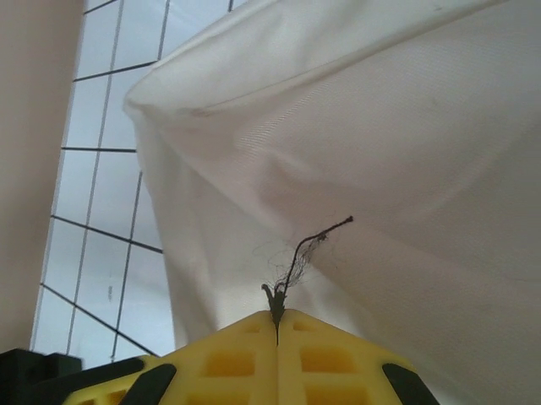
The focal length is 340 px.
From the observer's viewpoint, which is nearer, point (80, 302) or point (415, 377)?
point (415, 377)

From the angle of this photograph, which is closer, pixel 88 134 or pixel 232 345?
pixel 232 345

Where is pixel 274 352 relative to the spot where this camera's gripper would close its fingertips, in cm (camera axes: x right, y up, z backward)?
(-0.1, 0.5, 2.6)

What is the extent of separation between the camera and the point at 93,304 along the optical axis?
397mm

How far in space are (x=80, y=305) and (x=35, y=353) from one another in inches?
11.48

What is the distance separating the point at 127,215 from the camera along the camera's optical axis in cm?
37.3

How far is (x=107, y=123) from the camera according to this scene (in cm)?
41.6

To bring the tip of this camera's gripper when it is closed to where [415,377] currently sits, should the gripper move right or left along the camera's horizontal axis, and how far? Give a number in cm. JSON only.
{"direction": "right", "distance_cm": 2.4}

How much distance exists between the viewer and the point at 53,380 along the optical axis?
0.402 feet

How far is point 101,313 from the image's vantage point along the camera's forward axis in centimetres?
38.5

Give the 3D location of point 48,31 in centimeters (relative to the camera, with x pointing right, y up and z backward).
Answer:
(-34.1, 26.9, -50.8)

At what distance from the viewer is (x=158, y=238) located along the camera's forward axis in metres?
0.337

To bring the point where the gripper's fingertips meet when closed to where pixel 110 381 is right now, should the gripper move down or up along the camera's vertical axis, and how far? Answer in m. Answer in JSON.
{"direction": "down", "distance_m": 0.032}

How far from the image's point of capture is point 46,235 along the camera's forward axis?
0.487 meters

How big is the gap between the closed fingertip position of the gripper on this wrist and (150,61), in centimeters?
37.0

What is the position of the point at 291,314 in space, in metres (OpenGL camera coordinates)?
(0.005, -0.028, -0.086)

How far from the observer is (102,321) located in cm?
38.3

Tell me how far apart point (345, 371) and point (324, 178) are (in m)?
0.122

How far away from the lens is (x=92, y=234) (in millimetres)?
413

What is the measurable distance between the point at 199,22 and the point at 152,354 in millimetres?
333

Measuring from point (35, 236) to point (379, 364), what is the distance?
1.883 ft

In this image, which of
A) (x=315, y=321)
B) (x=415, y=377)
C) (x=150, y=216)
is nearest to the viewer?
(x=415, y=377)

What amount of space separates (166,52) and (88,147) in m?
0.175

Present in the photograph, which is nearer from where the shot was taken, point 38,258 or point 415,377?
point 415,377

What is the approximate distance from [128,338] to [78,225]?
176 mm

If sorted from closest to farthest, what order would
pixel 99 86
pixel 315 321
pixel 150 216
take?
pixel 315 321
pixel 150 216
pixel 99 86

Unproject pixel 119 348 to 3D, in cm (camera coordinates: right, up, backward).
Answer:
(-16.3, -15.5, -35.8)
